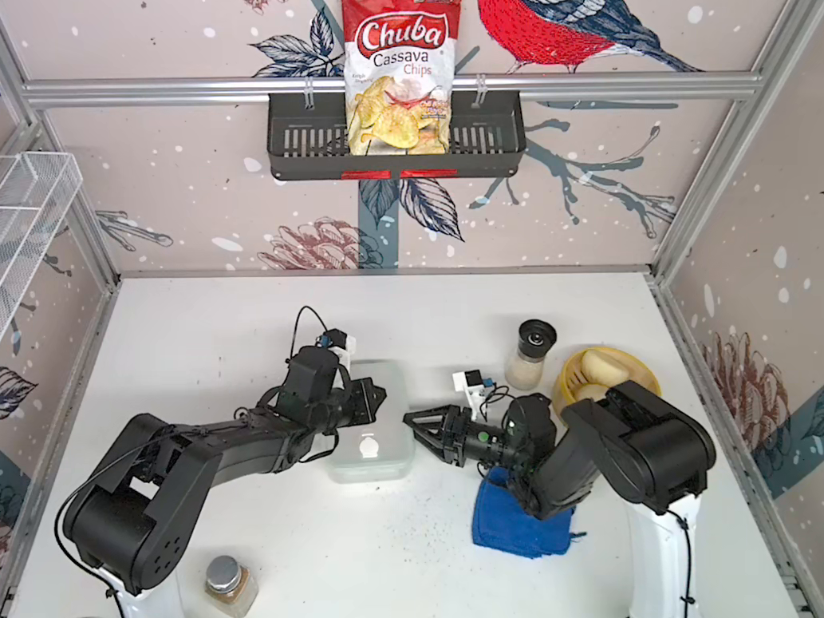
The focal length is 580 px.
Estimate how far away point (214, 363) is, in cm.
107.8
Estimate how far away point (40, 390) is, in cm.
103.0
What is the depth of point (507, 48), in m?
0.94
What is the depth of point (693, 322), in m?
1.18
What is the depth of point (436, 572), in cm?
85.0
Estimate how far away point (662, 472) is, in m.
0.56
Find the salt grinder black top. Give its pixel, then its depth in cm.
(537, 338), 97.7 cm
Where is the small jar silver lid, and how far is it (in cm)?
(224, 574), 74.0 cm
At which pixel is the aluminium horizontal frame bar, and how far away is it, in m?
(36, 90), 0.942 m
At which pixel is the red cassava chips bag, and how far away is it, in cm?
(399, 41), 86.5 cm
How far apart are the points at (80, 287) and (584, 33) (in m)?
1.03
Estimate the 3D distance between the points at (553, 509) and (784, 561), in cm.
43.2
